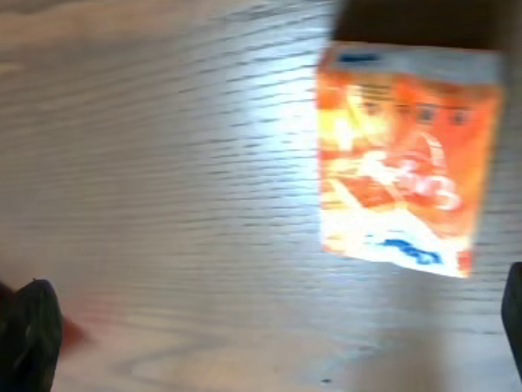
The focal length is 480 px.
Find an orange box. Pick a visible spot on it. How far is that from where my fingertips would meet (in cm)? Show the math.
Where the fingertips would meet: pixel (268, 313), depth ≈ 9.5 cm
Orange box: pixel (410, 99), depth ≈ 13.1 cm
Ahead = object depth - fingertip depth = 13.1 - 9.5 = 3.6 cm
Right of the fingertips ≈ 3.9 cm
Down from the fingertips ≈ -4.5 cm
Total distance = √(ahead² + right² + down²) = √(3.6² + 3.9² + (-4.5)²) = 7.0 cm
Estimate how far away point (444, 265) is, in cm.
15.8
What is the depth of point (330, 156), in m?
0.150
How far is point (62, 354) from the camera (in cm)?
33.6
